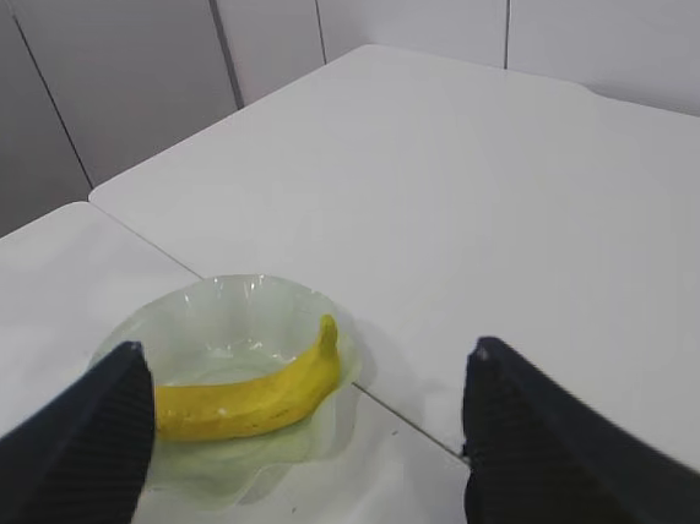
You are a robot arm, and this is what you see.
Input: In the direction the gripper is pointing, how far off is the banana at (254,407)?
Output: around 26.0 centimetres
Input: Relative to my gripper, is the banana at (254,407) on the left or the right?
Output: left
